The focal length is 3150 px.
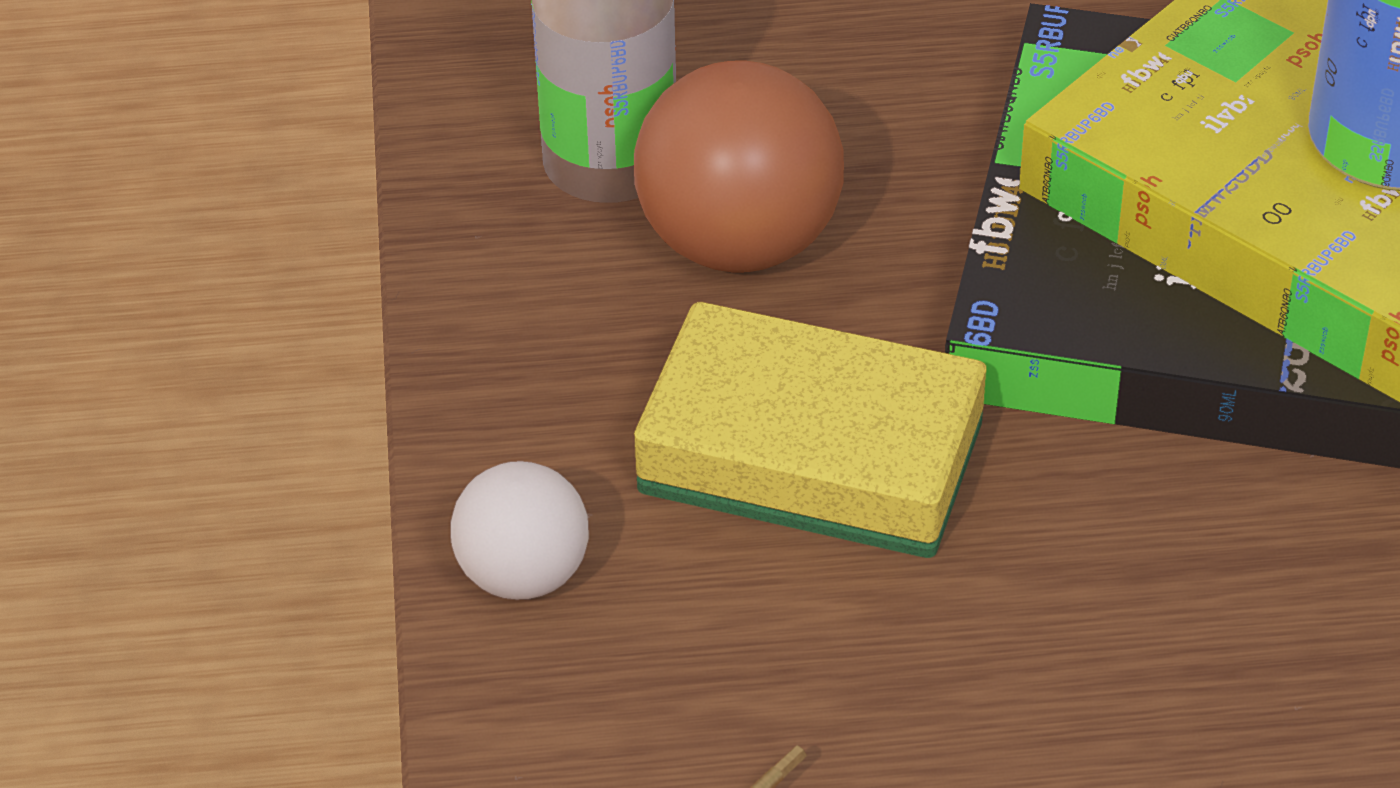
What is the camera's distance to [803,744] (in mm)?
881

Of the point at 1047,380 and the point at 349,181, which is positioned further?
the point at 349,181

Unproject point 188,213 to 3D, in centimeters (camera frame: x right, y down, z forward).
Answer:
(-36.3, -12.8, 223.6)

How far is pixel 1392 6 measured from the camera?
90.5 centimetres

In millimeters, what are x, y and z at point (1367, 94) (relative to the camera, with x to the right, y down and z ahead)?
(197, -89, 931)

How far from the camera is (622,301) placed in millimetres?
1004

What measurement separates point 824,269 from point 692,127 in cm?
7.4

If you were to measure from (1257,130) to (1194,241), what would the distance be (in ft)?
0.15

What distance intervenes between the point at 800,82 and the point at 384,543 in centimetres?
107.3

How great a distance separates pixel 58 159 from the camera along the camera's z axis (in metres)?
2.28

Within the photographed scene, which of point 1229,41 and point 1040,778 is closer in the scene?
point 1040,778

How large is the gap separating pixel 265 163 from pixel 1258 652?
4.820 feet

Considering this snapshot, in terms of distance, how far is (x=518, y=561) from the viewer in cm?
89.2

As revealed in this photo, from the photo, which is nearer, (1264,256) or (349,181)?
(1264,256)

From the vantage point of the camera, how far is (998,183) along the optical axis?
1004mm

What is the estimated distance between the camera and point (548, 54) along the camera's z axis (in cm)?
100.1

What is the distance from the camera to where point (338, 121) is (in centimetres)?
230.2
